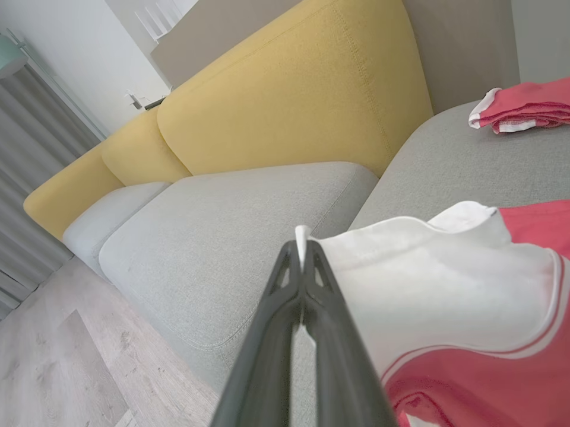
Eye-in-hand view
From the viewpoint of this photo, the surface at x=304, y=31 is 65.2 cm away.
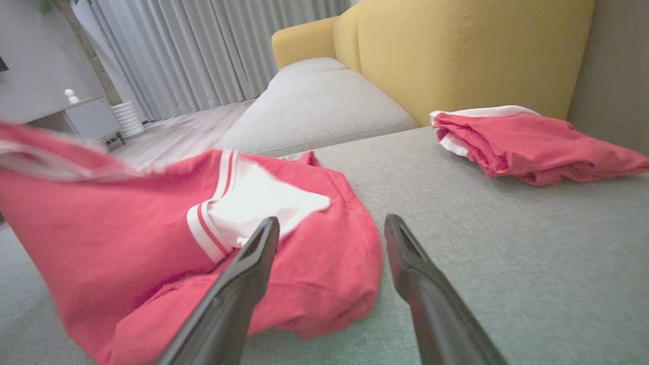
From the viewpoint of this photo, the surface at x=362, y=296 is 16.4 cm away.
